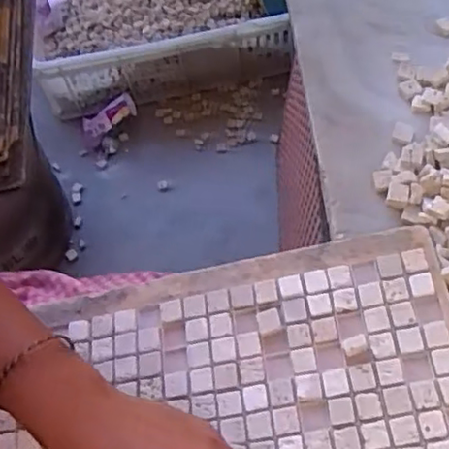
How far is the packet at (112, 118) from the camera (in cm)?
114.4
